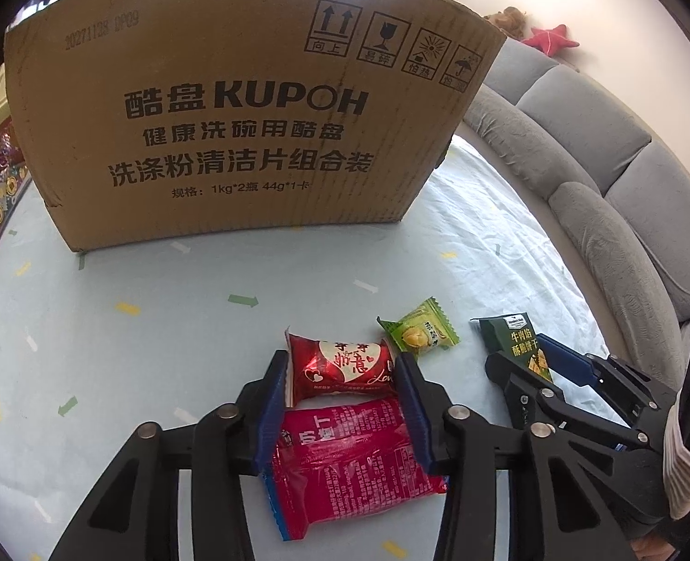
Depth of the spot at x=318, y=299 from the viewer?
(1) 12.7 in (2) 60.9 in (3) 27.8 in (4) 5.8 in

4

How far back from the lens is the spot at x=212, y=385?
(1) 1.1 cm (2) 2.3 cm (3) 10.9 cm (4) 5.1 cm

3

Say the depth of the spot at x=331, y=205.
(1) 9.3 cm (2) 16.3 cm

2

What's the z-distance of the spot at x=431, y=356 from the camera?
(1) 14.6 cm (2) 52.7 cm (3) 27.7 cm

1

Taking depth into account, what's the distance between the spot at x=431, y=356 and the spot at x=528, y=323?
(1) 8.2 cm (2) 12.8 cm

1

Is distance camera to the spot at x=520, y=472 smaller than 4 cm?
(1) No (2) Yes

1

